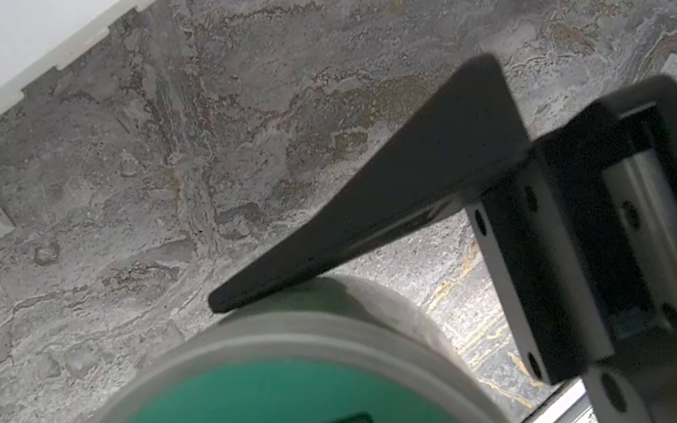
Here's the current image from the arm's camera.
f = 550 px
Do you think pixel (394, 33) or the shelf located at (71, 23) is closer to the camera? -> The shelf located at (71, 23) is the nearer one.
Pixel (206, 323): more than 0.1 m from the lens or not? Answer yes or no. -> Yes
Pixel (407, 40) is how far from the shelf located at (71, 23)? I need it in meters. -> The distance is about 0.218 m.
Which is further into the scene, pixel (407, 40) or pixel (58, 239)? -> I'd go with pixel (407, 40).
Range to pixel (154, 228)? I need it in meters. -> Maybe 0.295 m.
